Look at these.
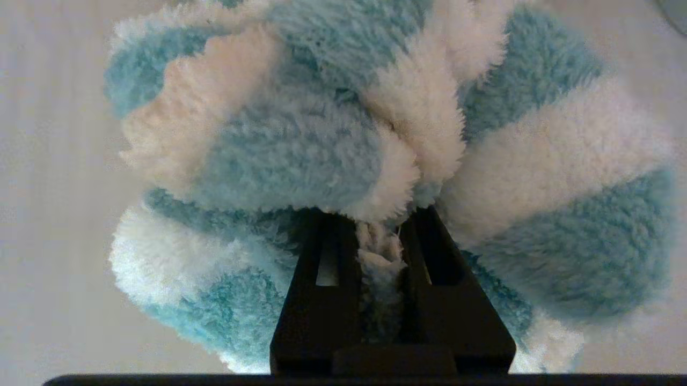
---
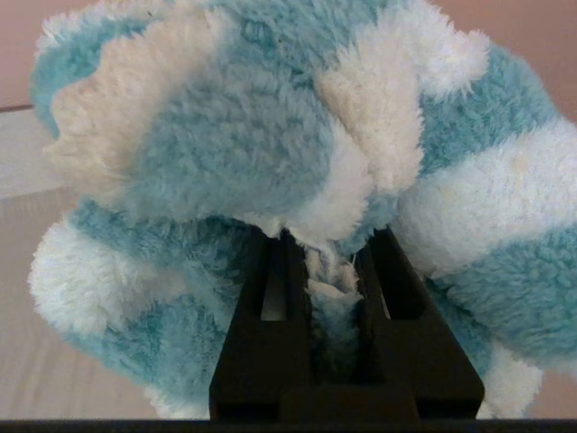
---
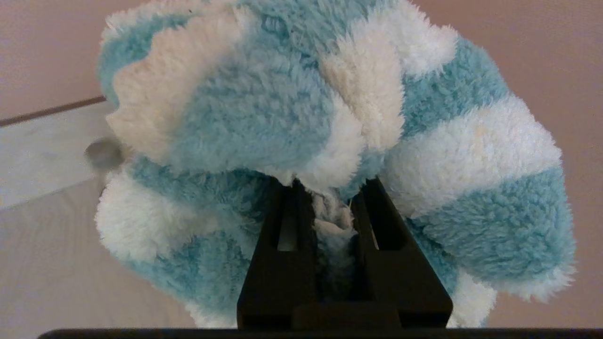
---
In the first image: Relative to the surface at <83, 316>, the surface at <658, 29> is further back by 3.4 in.
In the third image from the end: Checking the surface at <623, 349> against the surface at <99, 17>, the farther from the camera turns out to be the surface at <623, 349>.
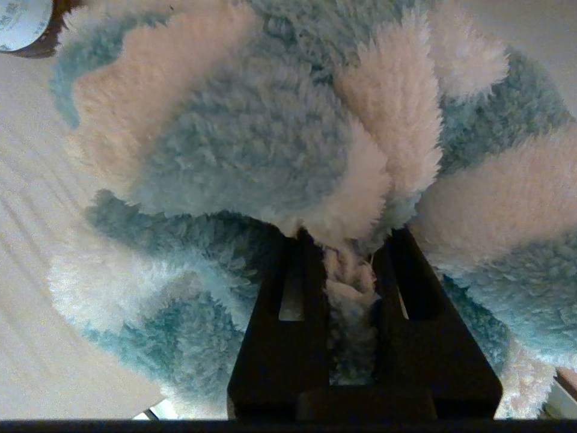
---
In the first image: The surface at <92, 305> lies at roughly 5.5 in from the camera.
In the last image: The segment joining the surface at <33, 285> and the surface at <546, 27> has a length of 15.5 in.
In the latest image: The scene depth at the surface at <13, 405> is 14.0 in.
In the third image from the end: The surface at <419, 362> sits 2.8 in from the camera.
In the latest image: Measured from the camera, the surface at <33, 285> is 12.9 in away.
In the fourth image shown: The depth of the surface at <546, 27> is 7.0 in.
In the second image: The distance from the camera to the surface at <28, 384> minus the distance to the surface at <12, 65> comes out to -6.0 in.
